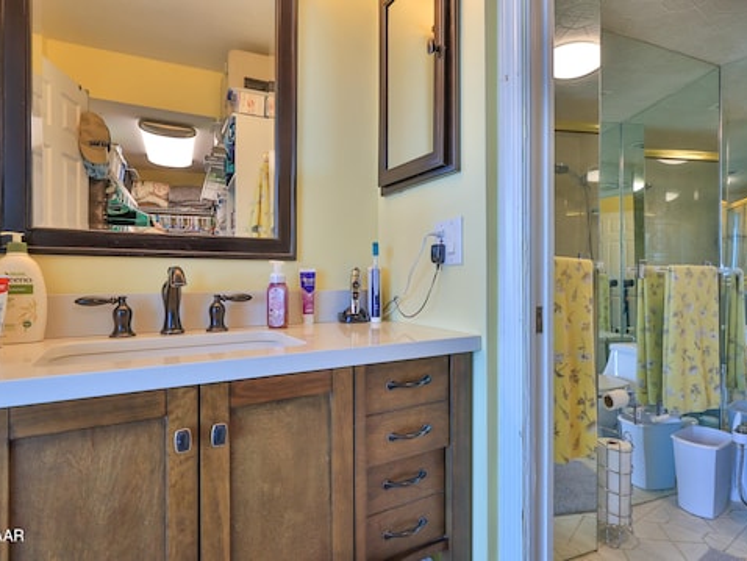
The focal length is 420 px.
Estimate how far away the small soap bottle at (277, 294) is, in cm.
134.8
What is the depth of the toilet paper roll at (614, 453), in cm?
166.2
